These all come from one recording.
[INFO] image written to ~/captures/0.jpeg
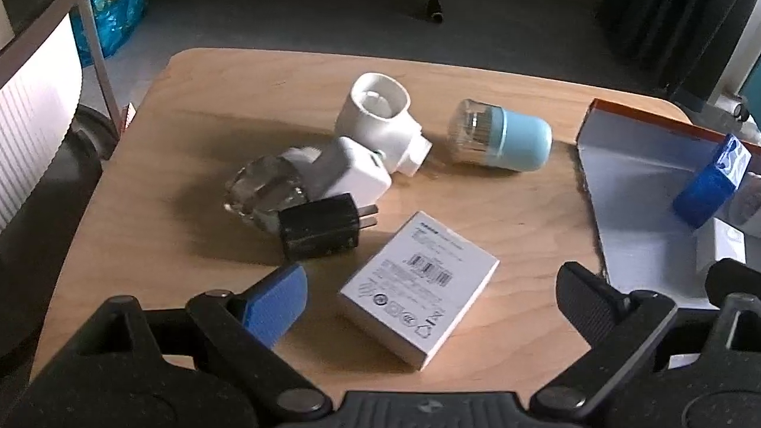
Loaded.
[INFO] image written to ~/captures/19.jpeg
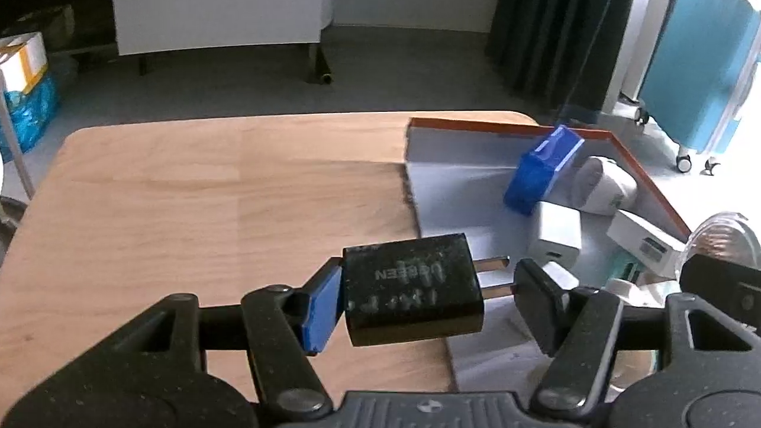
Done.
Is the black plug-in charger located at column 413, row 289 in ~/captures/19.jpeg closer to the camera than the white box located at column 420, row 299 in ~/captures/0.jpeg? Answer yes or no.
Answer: yes
